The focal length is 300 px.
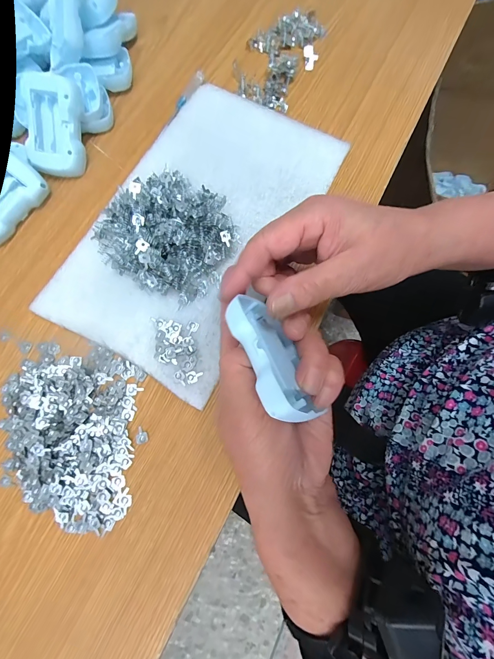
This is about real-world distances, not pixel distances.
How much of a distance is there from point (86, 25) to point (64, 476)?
0.470 metres

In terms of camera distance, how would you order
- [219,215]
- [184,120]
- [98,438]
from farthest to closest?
[184,120]
[219,215]
[98,438]

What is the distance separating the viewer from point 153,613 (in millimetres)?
226

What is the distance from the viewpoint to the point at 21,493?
0.245 meters

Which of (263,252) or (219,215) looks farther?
(219,215)

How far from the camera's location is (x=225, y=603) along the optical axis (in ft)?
2.882

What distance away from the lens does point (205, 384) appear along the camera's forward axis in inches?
10.02

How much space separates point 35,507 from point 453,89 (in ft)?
4.322

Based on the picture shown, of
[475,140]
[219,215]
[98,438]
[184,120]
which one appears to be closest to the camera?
[98,438]

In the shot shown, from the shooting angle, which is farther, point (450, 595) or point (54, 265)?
point (54, 265)

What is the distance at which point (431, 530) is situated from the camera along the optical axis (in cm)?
19.6

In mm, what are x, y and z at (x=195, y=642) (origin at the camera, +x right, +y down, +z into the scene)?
(-147, 891, 850)

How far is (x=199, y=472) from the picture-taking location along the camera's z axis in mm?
246

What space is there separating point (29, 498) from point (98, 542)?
6.7 centimetres

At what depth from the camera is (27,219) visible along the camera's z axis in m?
0.306

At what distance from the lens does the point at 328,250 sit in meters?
0.195

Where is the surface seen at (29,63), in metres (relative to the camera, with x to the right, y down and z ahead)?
(-0.235, -0.287, 0.323)

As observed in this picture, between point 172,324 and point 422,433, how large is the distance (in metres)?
0.229

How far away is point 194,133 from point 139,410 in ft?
0.955

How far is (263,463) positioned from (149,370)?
134mm

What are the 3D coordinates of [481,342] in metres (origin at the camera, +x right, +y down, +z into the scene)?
(0.204, 0.012, 0.260)

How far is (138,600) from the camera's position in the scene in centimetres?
22.6
